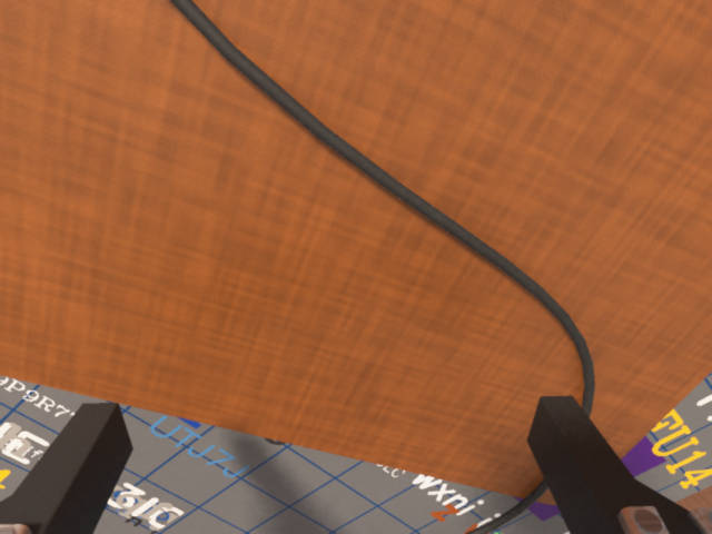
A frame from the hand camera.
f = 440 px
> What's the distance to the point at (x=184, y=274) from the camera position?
125mm.
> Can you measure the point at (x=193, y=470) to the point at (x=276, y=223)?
112mm.
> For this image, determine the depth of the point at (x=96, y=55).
97mm.
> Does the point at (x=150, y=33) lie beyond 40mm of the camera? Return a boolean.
True
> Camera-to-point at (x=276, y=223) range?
118mm.
